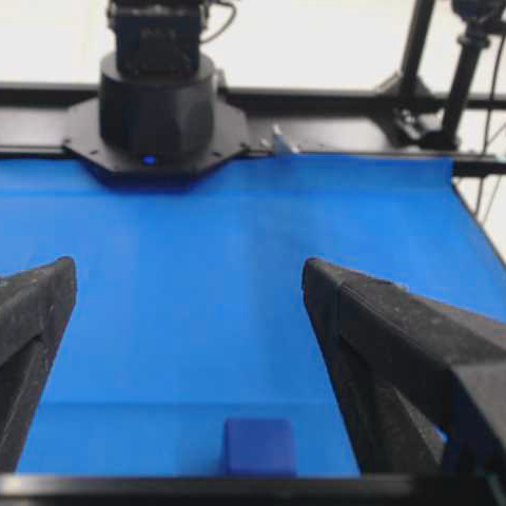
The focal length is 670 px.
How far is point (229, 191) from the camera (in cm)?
68.7
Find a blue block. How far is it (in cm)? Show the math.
Pixel: (258, 445)
Edge pixels: (224, 447), (294, 447)
Size in the image = 294 - 224 = 70 px
Actual size ≈ 4.2 cm
Depth = focal length * actual size / size in the image = 670 * 4.2 / 70 = 40.2 cm
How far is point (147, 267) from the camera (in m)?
0.587
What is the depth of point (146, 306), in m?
0.547
